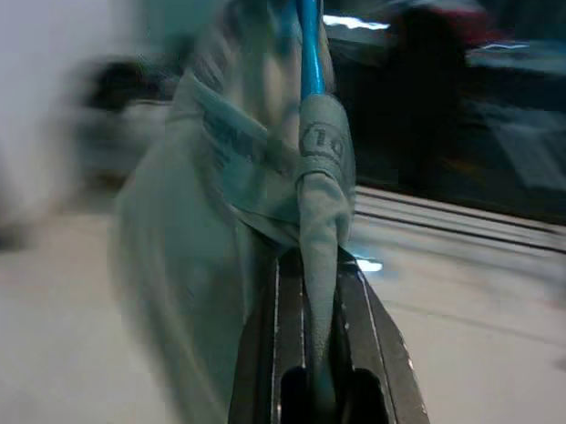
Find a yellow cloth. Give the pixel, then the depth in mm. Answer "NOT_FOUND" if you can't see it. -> NOT_FOUND
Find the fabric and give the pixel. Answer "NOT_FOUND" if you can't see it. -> <318, 223>
